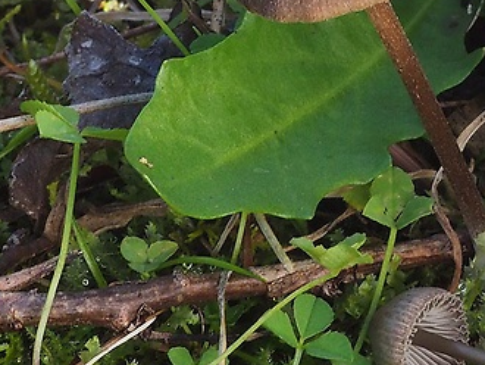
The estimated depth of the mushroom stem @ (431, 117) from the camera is 0.166 m.
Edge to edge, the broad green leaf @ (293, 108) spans 0.022 m.
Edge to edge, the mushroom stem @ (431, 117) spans 0.002 m.
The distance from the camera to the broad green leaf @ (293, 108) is 0.174 m.
